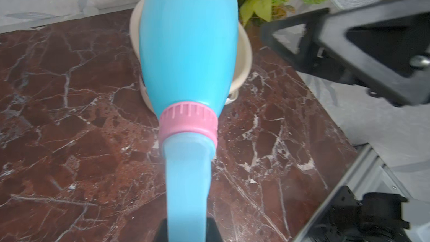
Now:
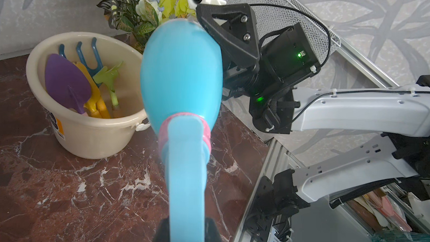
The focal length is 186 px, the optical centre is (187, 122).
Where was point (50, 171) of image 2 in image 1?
[133, 124]
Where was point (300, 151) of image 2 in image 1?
[405, 170]
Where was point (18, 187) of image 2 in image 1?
[109, 131]
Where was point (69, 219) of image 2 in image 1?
[144, 170]
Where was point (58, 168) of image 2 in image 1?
[139, 122]
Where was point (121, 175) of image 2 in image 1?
hidden
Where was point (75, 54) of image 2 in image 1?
hidden
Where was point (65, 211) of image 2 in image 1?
[141, 161]
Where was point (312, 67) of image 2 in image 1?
moved
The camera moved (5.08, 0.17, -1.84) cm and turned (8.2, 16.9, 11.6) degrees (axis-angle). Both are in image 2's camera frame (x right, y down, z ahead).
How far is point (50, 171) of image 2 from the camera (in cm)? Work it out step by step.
In image 1: (133, 124)
Lens distortion: small
Without the rotation = (133, 124) rotated by (-8.2, -16.9, -11.6) degrees = (69, 172)
Disparity in x = 69 - 50 = 19 px
Pixels from centre = 69 - 187 = -118 px
Depth = (focal length * move right - pixels from centre * move ahead) / disparity = (186 * 5.08 - (-118) * (-1.84)) / 19 = (944.88 - 217.12) / 19 = 727.76 / 19 = 38.3 cm
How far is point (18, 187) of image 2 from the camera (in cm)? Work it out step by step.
In image 1: (109, 131)
Lens distortion: small
Without the rotation = (109, 131) rotated by (-8.2, -16.9, -11.6) degrees = (37, 188)
Disparity in x = 37 - 18 = 19 px
Pixels from centre = 37 - 187 = -150 px
Depth = (focal length * move right - pixels from centre * move ahead) / disparity = (186 * 5.08 - (-150) * (-1.84)) / 19 = (944.88 - 276) / 19 = 668.88 / 19 = 35.2 cm
